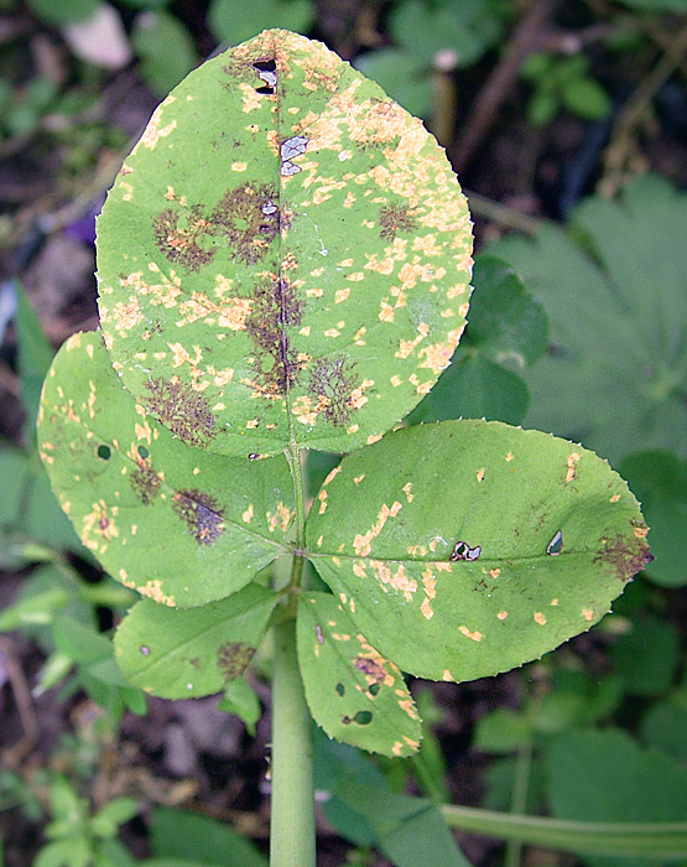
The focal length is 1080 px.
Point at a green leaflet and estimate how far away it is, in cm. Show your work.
Pixel: (284, 257)
Endpoints: (272, 453), (291, 34)
Span in the image = sqrt((291 - 272)**2 + (453 - 34)**2) = 419 px
Physical span ~ 3.5 cm
Depth = focal length * physical span / span in the image = 1080 * 3.5 / 419 = 9.0 cm
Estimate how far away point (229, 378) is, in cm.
9.2
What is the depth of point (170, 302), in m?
0.090
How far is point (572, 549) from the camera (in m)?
0.089
